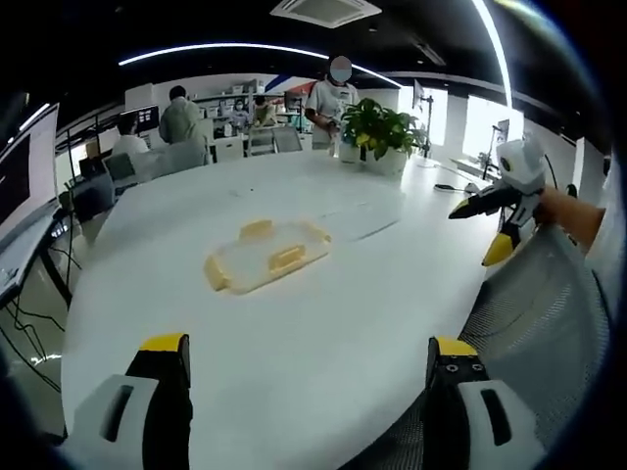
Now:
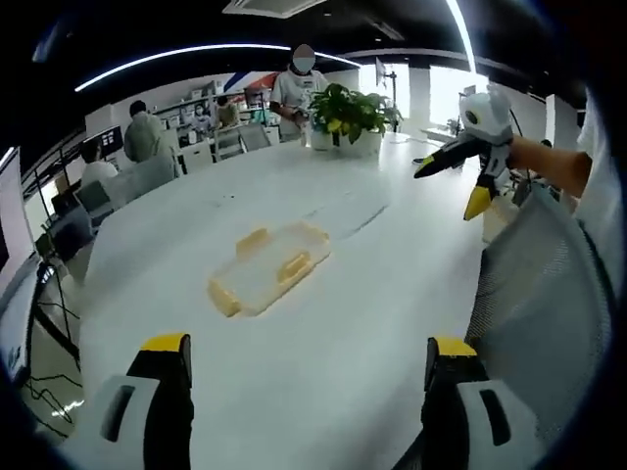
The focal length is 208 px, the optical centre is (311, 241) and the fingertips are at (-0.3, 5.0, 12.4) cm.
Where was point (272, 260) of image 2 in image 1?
[268, 249]
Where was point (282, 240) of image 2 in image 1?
[284, 233]
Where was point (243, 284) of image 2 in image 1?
[237, 265]
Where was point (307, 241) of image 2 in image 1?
[308, 238]
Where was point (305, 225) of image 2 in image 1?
[310, 225]
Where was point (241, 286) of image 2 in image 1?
[235, 266]
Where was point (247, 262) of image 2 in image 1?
[245, 247]
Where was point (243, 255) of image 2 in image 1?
[244, 240]
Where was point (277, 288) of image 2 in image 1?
[268, 274]
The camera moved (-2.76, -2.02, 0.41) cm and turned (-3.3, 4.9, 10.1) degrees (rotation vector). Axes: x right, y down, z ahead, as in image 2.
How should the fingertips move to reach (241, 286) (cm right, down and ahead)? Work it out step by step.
Same point in image 1: (235, 266)
Lens distortion: small
Without the rotation = (235, 266) rotated by (3.3, -4.9, -10.1) degrees = (220, 269)
Parallax in x = 220 - 241 = -21 px
Pixels from centre = 220 - 311 = -91 px
Depth = (focal length · move right - pixels from centre · move ahead) / parallax = (208 · (-2.76) - (-91) · 0.41) / (-21) = (-574.08 - (-37.31)) / (-21) = -536.77 / (-21) = 25.6 cm
Right of the camera ≈ -9.0 cm
Down from the camera ≈ 5.8 cm
From the fingertips = (right, down, depth) - fingertips = (-9.0, 5.8, 25.6) - (-0.3, 5.0, 12.4) = (-8.7, 0.8, 13.2) cm
Between the fingers? no
